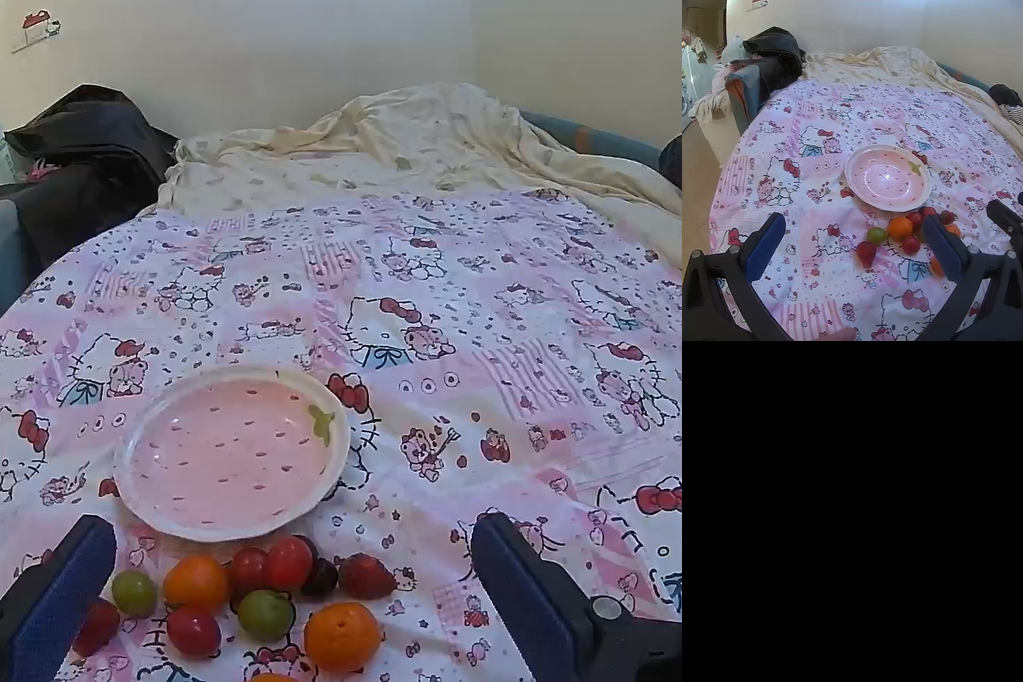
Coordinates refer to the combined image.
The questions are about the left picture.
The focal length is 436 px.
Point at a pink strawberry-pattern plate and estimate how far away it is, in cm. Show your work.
Pixel: (144, 490)
Endpoints: (116, 487), (347, 419)
Apparent size = √((347 - 116)² + (487 - 419)²) = 241 px
True size ≈ 19.7 cm
Distance from the camera = focal length · true size / apparent size = 436 · 19.7 / 241 = 35.6 cm
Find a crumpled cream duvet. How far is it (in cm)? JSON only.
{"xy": [418, 137], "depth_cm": 121.4}
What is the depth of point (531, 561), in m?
0.08
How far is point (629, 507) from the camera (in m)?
0.25
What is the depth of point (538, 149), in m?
0.97
